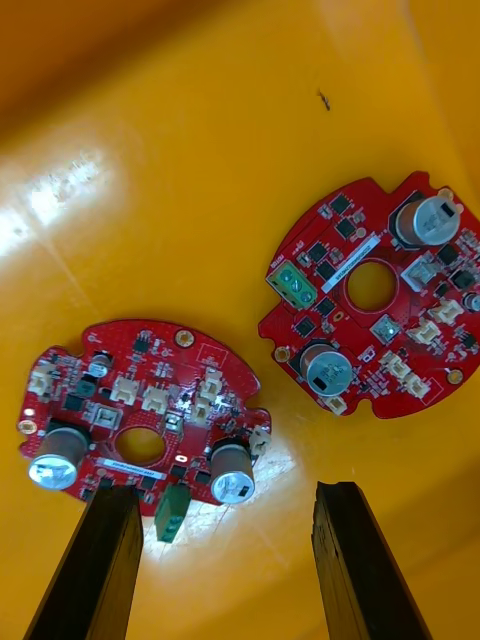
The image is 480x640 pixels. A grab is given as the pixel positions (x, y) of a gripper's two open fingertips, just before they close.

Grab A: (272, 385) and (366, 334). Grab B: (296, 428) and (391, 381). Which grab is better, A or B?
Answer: A

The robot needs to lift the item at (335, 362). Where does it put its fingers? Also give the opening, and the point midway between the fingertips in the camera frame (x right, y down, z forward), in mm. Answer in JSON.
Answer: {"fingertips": [[282, 396], [361, 330]], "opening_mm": 38, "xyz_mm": [34, 20, 148]}

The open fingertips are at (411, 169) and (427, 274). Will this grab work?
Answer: Yes

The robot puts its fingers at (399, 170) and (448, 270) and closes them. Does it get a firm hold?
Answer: Yes

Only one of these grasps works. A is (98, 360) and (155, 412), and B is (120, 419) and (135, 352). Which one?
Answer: B

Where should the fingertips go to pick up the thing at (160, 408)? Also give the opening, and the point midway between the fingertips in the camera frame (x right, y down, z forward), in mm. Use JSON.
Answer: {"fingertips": [[127, 423], [156, 358]], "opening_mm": 29, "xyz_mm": [-32, 29, 140]}

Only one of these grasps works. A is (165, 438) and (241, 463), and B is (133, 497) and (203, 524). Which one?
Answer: B

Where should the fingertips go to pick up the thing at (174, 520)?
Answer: [[134, 496], [206, 519]]

